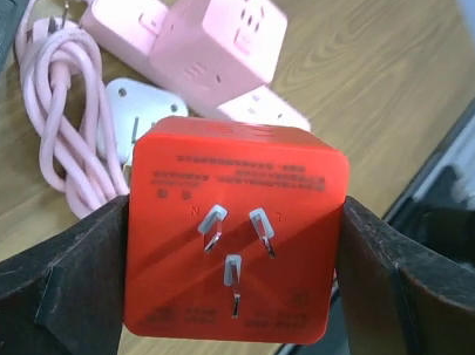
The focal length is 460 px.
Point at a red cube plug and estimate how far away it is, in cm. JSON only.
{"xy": [226, 205], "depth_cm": 12.3}
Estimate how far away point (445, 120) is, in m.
0.60
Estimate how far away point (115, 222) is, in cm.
12.3
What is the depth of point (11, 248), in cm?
27.6
